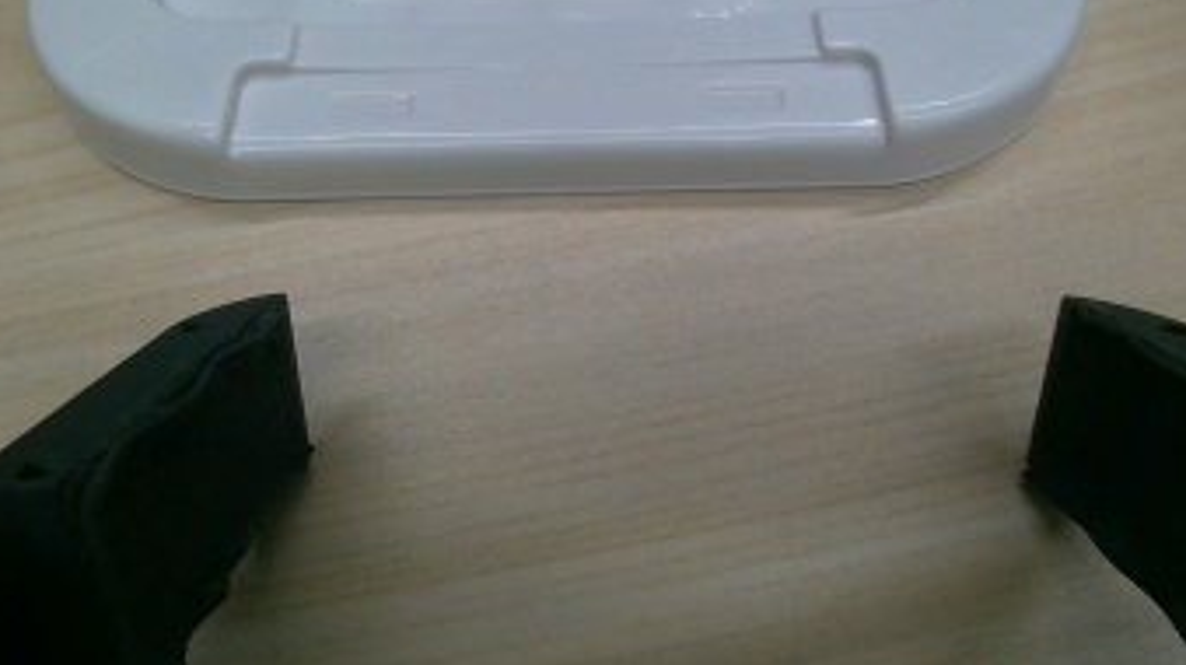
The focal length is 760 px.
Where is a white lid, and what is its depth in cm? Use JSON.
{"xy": [558, 26], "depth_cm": 12.1}
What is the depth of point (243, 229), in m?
0.115
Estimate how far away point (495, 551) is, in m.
0.094
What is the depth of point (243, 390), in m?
0.076
